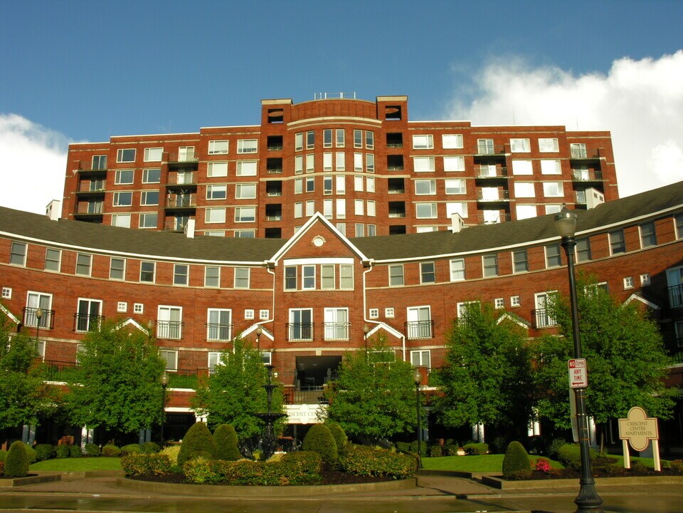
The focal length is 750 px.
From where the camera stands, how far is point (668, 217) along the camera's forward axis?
4625 centimetres

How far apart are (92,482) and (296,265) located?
26.7 meters

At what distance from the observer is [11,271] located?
162ft

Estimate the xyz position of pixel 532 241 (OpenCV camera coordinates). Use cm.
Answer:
(1326, -101, 5222)

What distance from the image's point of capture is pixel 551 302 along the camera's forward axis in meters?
43.6

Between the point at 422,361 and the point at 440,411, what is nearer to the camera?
the point at 440,411

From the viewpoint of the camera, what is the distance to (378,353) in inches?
1781

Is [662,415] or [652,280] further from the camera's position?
[652,280]

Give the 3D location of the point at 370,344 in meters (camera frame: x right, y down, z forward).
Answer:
(1.97, 6.01, 51.50)

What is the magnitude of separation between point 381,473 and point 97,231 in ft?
123

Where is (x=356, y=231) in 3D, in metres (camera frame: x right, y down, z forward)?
(1.58, -2.54, 77.88)

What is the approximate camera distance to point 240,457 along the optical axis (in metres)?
29.1

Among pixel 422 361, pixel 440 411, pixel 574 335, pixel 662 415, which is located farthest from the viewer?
pixel 422 361

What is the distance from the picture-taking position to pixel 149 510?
20516 mm

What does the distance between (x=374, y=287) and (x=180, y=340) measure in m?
14.7

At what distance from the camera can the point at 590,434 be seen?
4200cm

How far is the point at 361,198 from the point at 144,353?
37.6 m

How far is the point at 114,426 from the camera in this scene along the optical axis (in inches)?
1710

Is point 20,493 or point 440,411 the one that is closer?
point 20,493

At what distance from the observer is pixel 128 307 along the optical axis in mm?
53438

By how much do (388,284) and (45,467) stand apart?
2752cm

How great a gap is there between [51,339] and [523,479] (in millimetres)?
34731

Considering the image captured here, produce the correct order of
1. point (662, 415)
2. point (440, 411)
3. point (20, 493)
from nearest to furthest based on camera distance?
point (20, 493) → point (662, 415) → point (440, 411)
